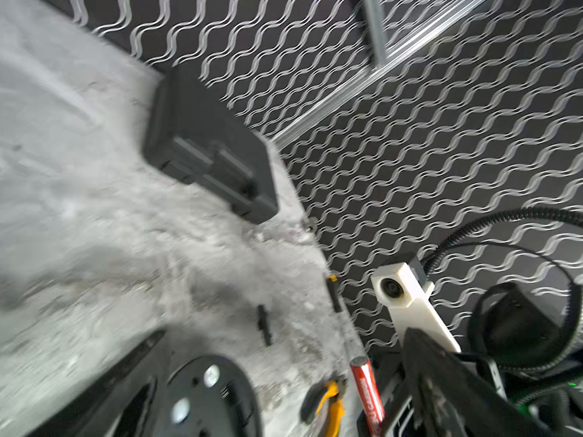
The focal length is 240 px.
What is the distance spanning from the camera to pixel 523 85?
564 millimetres

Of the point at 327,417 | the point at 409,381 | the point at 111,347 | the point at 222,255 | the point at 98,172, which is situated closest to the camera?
the point at 409,381

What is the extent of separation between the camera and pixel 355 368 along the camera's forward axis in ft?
0.64

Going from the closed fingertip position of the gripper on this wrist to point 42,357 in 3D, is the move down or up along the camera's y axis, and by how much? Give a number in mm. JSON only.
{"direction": "down", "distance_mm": 45}

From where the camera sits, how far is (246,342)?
34.2 cm

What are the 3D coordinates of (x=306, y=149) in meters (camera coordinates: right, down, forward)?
(0.051, -0.228, 0.848)

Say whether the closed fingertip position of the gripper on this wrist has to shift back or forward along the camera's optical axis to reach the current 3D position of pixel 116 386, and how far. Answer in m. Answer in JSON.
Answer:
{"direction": "back", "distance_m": 0.028}

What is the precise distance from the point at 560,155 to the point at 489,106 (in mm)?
176

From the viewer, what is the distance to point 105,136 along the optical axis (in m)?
0.29

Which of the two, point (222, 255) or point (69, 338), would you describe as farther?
point (222, 255)

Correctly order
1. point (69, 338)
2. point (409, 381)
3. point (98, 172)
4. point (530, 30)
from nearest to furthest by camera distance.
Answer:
point (409, 381) < point (69, 338) < point (98, 172) < point (530, 30)

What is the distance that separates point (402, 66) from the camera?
70.6cm

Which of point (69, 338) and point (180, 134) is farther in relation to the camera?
point (180, 134)

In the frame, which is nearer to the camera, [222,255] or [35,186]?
[35,186]

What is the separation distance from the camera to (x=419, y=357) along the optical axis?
8.9cm

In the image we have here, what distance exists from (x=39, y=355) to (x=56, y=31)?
0.35m

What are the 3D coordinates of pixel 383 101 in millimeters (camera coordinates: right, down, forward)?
(278, -333, 729)

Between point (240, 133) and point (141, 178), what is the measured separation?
20.9 cm

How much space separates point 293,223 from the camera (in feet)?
2.17

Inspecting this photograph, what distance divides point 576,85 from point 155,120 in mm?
838

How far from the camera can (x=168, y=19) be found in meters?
0.40

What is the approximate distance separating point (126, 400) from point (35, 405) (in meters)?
0.16

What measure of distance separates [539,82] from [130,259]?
859mm

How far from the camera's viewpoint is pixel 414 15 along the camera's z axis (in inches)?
24.26

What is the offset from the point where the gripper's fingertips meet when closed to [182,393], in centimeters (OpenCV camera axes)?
(-8.5, 8.2, 10.0)

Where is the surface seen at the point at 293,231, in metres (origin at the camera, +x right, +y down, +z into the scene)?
(0.004, 0.029, 0.646)

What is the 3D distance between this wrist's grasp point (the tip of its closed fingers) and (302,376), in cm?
37.6
